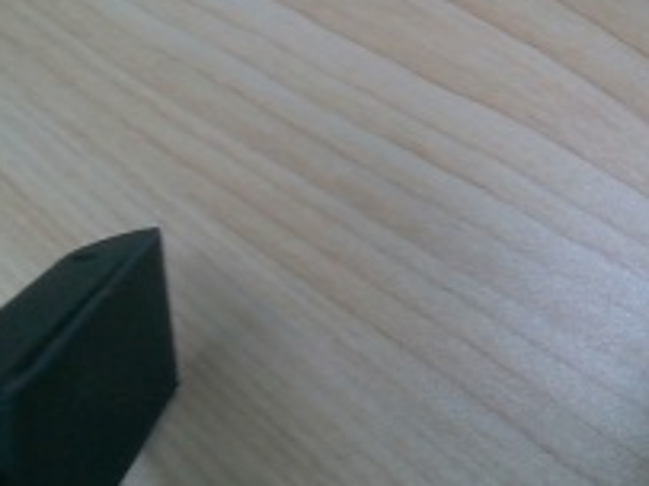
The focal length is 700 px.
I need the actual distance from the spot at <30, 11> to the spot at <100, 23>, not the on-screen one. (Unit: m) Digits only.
0.015

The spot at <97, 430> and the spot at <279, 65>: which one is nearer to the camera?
spot at <97, 430>

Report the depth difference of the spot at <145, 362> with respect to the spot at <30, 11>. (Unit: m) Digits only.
-0.058

